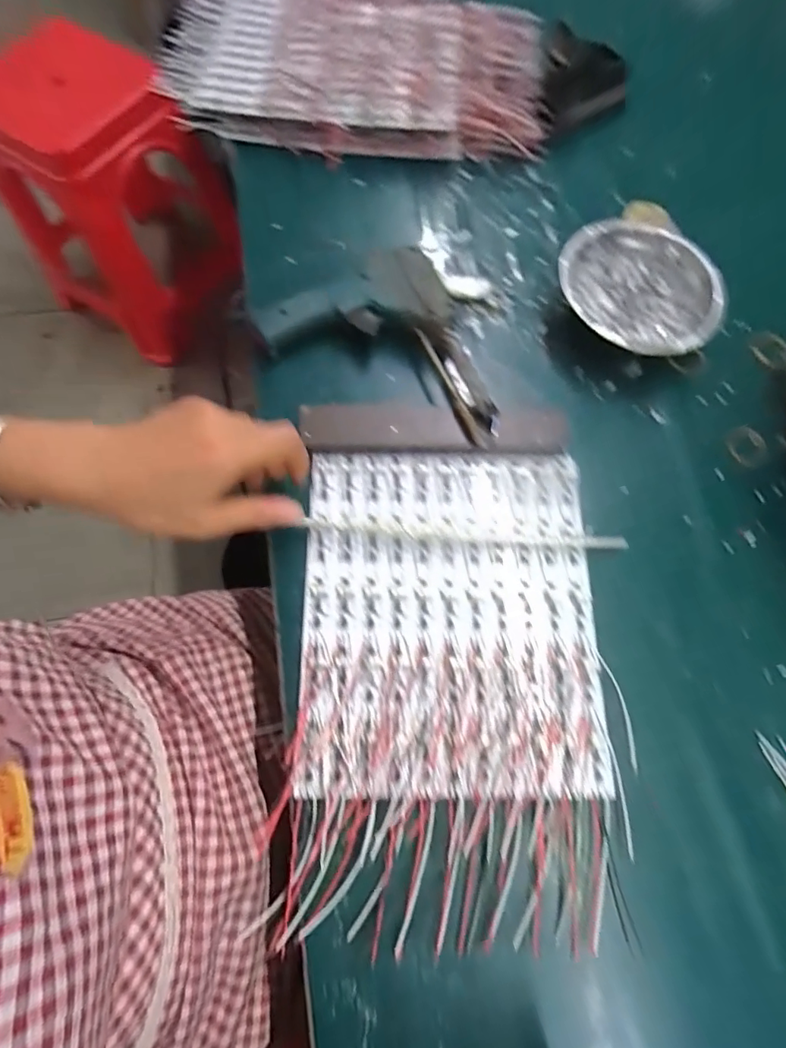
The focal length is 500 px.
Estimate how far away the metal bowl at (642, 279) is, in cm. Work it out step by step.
Edge pixels: (561, 289), (726, 290)
True span ~ 13.5 cm
Apparent span = sqrt((726 - 561)**2 + (290 - 289)**2) = 165 px
Distance from the camera = focal length * true span / apparent span = 500 * 13.5 / 165 = 40.9 cm
